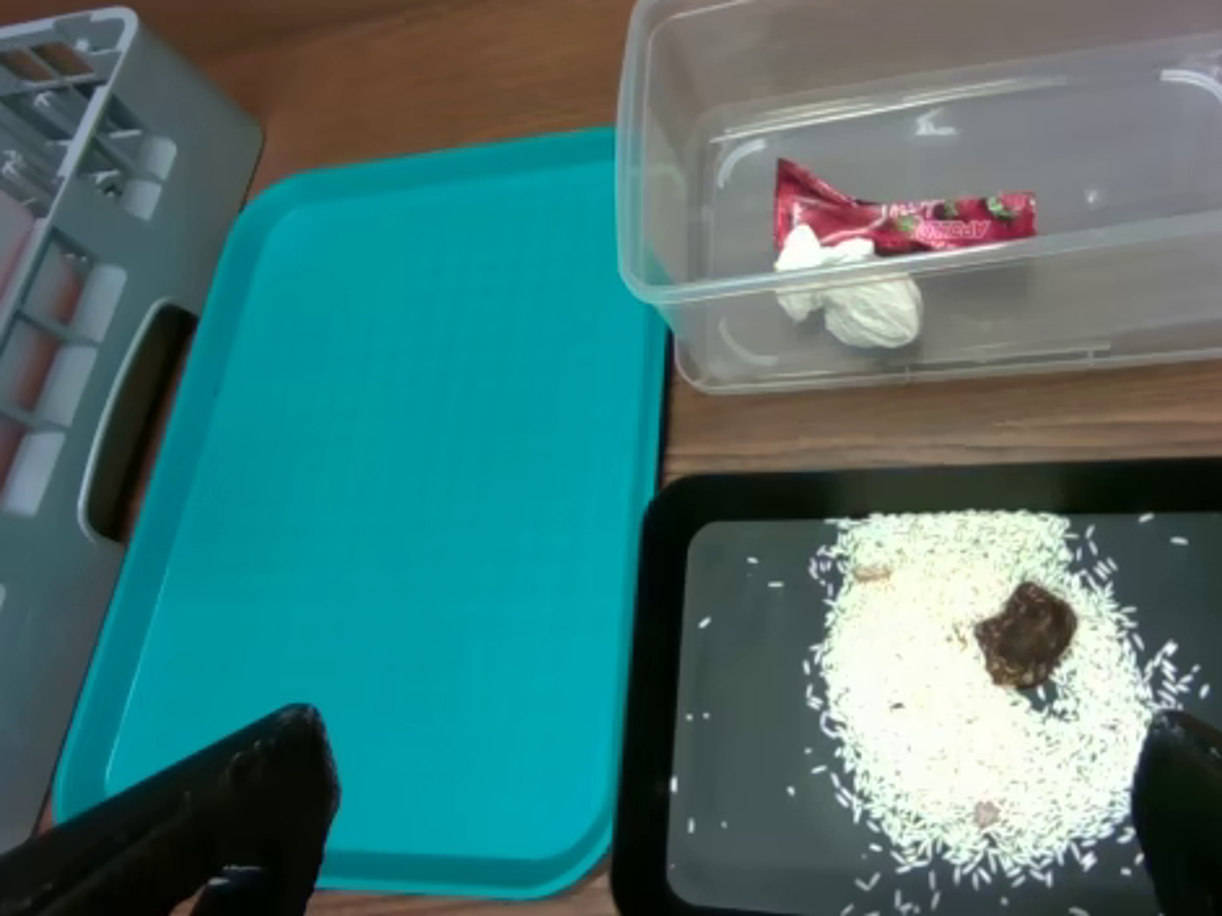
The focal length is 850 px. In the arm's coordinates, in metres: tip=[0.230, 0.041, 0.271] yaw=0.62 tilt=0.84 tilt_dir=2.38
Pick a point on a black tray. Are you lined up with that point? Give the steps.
Black tray: at (779, 865)
Where the gripper would land if lowered vertically: (868, 785)
Offset right in the picture ≈ -0.038 m
Offset up in the picture ≈ -0.031 m
Picture right, in the arm's axes = (cos(yaw), sin(yaw)) = (cos(0.62), sin(0.62)) = (0.814, 0.581)
Picture up, in the arm's axes = (-sin(yaw), cos(yaw)) = (-0.581, 0.814)
Move = offset right * picture right + offset up * picture up = -0.038 * (0.814, 0.581) + (-0.031) * (-0.581, 0.814) = (-0.013, -0.047) m
Target = tip + move = (0.230, 0.041) + (-0.013, -0.047) = (0.217, -0.006) m
Length of the move = sqrt((-0.013)^2 + (-0.047)^2) = 0.049 m
Lined up (within 0.02 m)? 0.049 >= 0.02, so no
